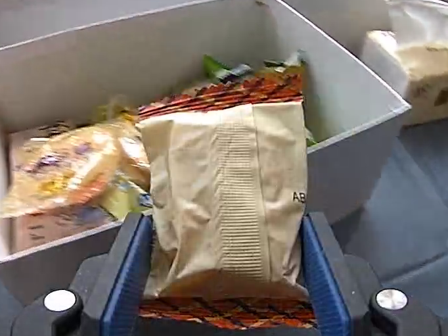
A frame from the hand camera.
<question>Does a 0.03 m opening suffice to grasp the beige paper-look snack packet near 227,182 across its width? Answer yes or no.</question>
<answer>No.</answer>
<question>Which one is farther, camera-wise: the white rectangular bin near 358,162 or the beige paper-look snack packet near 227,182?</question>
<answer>white rectangular bin</answer>
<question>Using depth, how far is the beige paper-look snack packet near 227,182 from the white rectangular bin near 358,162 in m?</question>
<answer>0.189</answer>
